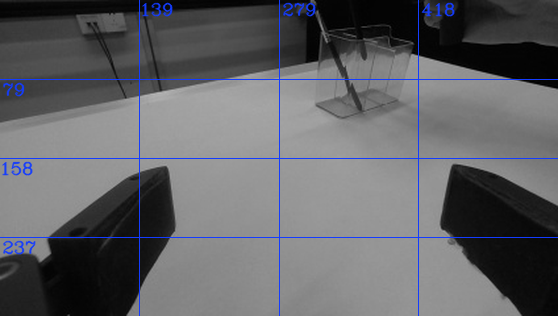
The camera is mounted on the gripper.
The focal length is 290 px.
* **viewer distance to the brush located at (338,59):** 35.3 cm
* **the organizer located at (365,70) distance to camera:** 35.9 cm
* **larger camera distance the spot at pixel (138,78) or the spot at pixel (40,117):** the spot at pixel (138,78)
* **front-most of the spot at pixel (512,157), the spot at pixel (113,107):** the spot at pixel (512,157)
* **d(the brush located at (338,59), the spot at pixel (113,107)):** 35.0 cm
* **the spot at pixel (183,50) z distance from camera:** 142.9 cm
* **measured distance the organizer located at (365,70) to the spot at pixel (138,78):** 130.5 cm
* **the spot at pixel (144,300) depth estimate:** 17.2 cm
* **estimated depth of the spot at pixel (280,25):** 167.4 cm
